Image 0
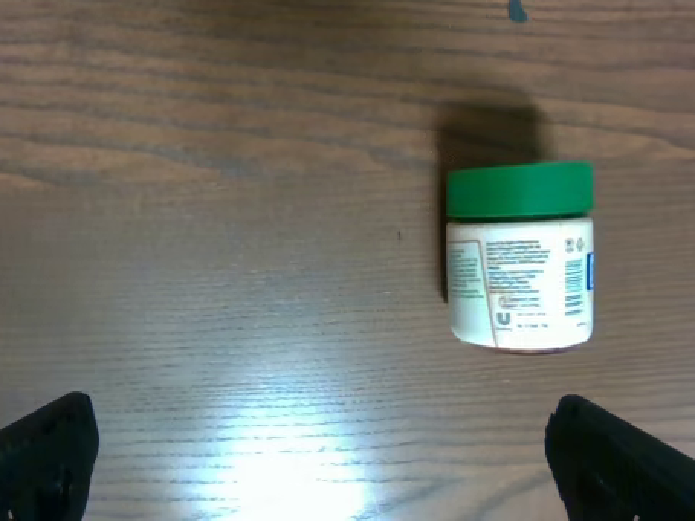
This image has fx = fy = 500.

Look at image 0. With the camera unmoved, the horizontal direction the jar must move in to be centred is left.
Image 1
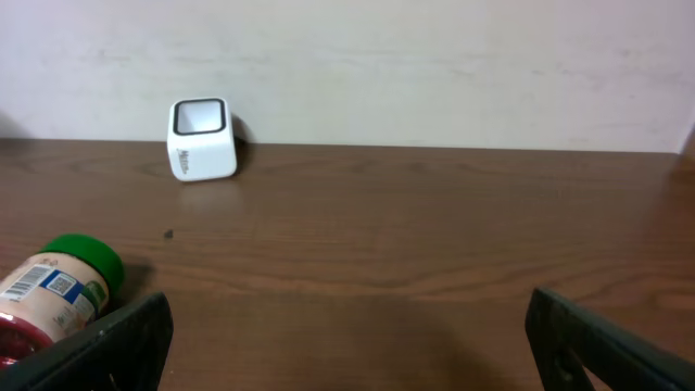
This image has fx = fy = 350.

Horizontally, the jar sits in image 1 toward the left.
